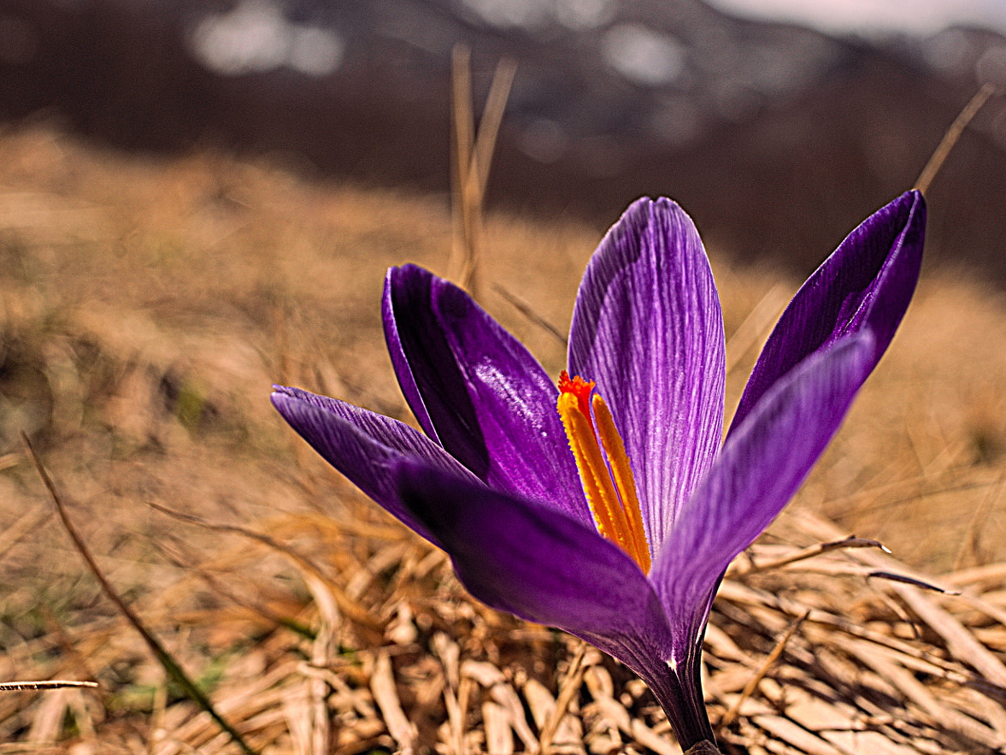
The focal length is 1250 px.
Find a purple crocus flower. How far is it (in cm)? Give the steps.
Pixel: (615, 433)
Opposite edges: (395, 513), (909, 297)
Span in the image = √((909 - 395)² + (513 - 297)²) = 558 px
Real span ≈ 5.3 cm
Distance = focal length · real span / span in the image = 1250 · 5.3 / 558 = 11.9 cm
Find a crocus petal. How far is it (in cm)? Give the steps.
Pixel: (655, 350)
Opposite edges: (642, 199), (659, 545)
Span in the image = √((659 - 642)² + (545 - 199)²) = 346 px
Real span ≈ 3.6 cm
Distance = focal length · real span / span in the image = 1250 · 3.6 / 346 = 13.0 cm
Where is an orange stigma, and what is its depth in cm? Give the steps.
Pixel: (603, 467)
Opposite edges: (561, 371), (645, 570)
Span in the image = √((645 - 561)² + (570 - 371)²) = 216 px
Real span ≈ 2.1 cm
Distance = focal length · real span / span in the image = 1250 · 2.1 / 216 = 12.2 cm
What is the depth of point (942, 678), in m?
0.171
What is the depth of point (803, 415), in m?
0.094
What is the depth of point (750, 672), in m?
0.176
